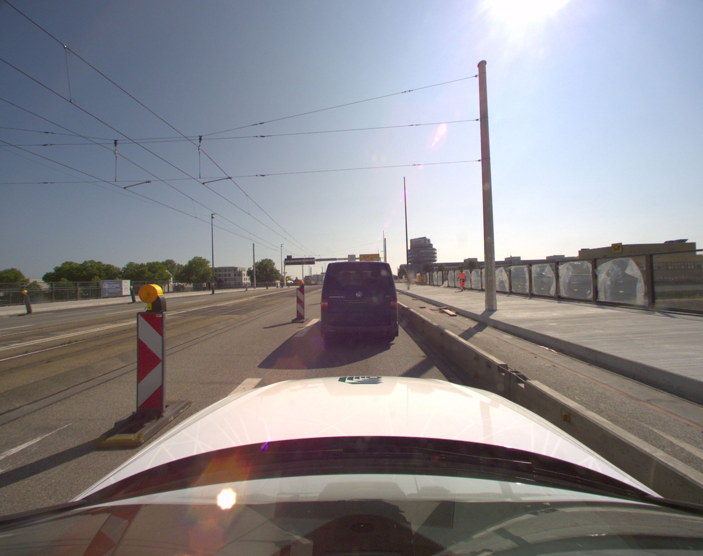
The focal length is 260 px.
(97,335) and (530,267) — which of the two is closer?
(97,335)

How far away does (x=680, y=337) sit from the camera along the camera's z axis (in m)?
5.23

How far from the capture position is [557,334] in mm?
5977

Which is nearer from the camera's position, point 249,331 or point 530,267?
point 249,331

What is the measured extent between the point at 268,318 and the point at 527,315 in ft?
30.2

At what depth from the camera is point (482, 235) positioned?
10307mm

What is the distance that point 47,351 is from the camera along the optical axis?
5.24 metres

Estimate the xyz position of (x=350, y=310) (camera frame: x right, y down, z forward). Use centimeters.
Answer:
(-14, 76, 588)

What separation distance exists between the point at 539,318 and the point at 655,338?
8.99 ft

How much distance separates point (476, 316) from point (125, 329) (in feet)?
36.7

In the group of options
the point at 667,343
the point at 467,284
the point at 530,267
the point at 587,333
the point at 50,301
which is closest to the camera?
the point at 667,343

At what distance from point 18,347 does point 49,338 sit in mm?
1057

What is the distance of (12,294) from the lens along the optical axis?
68.8ft

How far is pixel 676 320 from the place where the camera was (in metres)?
6.73

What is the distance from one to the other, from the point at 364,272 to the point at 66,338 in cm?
738

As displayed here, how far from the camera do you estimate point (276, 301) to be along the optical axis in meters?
15.6

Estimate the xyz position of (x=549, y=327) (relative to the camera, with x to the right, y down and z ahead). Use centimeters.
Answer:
(498, 129, 678)

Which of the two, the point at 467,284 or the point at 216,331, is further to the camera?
the point at 467,284

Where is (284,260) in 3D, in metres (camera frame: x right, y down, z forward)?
(-21.46, -4.62, 78.80)

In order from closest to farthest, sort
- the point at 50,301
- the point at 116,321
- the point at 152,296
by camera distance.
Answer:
1. the point at 116,321
2. the point at 50,301
3. the point at 152,296

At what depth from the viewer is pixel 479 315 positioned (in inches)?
372

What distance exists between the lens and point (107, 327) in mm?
7988

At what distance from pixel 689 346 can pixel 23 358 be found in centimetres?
1188
